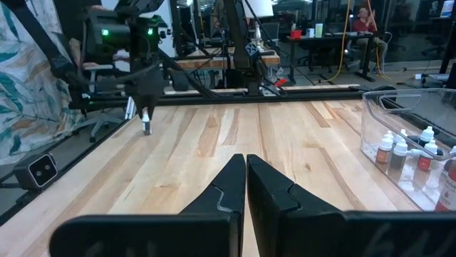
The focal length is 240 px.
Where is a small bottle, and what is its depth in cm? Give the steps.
Position in the image: (385, 146)
Edges: (381, 163), (388, 136)
Apparent size = √((388 - 381)² + (163 - 136)²) = 28 px
Real size ≈ 4.8 cm
Distance = focal length × real size / apparent size = 240 × 4.8 / 28 = 41.1 cm
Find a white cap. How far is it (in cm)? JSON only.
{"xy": [426, 135], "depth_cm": 41.1}
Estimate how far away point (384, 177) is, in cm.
37.1
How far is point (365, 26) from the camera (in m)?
3.224
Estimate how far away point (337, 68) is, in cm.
349.8
